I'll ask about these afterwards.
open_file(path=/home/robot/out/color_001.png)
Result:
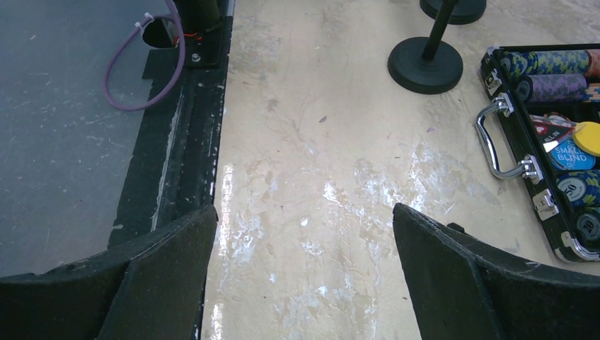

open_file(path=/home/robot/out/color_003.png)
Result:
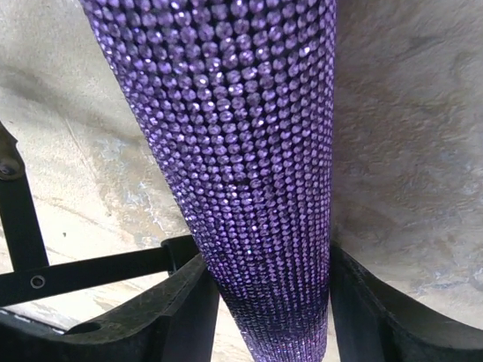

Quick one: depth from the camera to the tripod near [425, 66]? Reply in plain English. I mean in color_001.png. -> The tripod near [425, 66] lies at roughly 17.6 inches from the camera.
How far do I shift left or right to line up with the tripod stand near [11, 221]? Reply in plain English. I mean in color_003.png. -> For the fingers to line up with the tripod stand near [11, 221], the hand should shift 3.3 inches left.
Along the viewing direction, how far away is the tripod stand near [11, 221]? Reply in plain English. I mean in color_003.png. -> The distance between the lens and the tripod stand near [11, 221] is 4.8 inches.
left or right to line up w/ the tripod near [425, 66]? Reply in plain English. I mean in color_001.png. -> To grasp the tripod near [425, 66], the jaws have to slide right.
